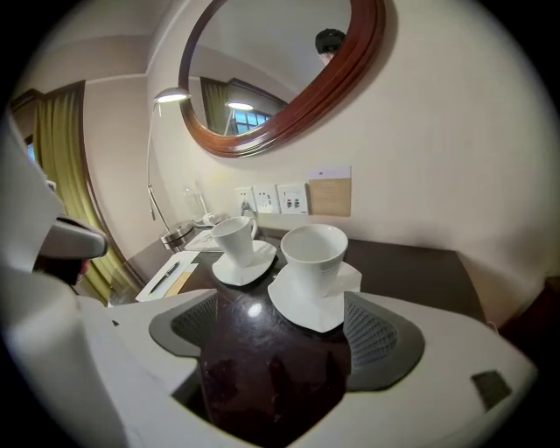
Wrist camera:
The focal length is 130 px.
Give an estimate of the distance between the surface at (213, 185) and the surface at (231, 172). A rough figure will do.
Answer: 15 cm
I need to know which is nearer the camera, the surface at (355, 325) or the surface at (376, 267).
Answer: the surface at (355, 325)
Check whether the distance from the camera to the surface at (213, 185) is below 20 cm. Reply YES or NO.
Answer: NO
Pick the farther one: the surface at (283, 296) or the surface at (368, 217).
Answer: the surface at (368, 217)
Judge whether the surface at (231, 172) lies more than 30 cm away from the camera. Reply YES or NO.
Answer: YES
Depth estimate for the surface at (272, 299), please. A rough figure will do.
Answer: 20 cm
What's the as-the-crow-flies distance from the surface at (376, 267) to the surface at (272, 299)? A rough figure will do.
Answer: 20 cm
Measure the straight-line distance from the surface at (368, 217) to the surface at (355, 325). A rough figure will do.
Answer: 28 cm
